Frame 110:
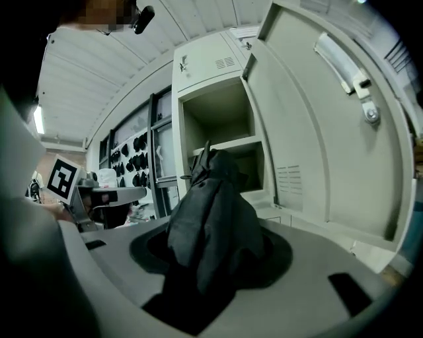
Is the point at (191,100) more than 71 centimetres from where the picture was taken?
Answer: No.
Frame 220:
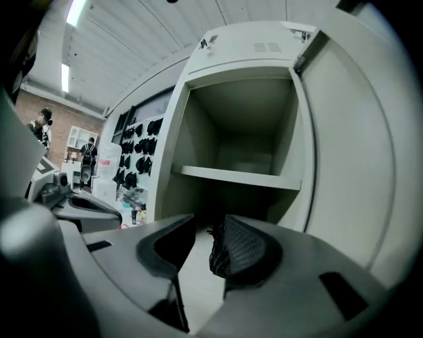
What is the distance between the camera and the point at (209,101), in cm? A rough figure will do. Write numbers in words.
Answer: Twenty-eight centimetres.
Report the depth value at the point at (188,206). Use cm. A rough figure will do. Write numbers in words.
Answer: Thirty centimetres.
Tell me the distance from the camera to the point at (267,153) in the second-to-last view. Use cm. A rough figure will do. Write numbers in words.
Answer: Twenty-four centimetres.
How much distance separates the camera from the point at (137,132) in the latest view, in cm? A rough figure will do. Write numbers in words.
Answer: One hundred fifty-eight centimetres.
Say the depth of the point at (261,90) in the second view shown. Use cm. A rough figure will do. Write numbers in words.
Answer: Twenty centimetres.
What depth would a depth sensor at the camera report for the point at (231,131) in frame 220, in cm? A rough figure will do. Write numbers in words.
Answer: Forty-eight centimetres.
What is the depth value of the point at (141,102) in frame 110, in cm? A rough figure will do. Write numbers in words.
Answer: One hundred forty-five centimetres.
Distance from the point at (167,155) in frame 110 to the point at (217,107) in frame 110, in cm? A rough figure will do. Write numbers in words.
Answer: One hundred centimetres.
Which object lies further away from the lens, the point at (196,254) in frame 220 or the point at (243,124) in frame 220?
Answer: The point at (243,124) in frame 220.
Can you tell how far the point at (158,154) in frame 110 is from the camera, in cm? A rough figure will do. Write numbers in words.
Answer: One hundred twenty-six centimetres.
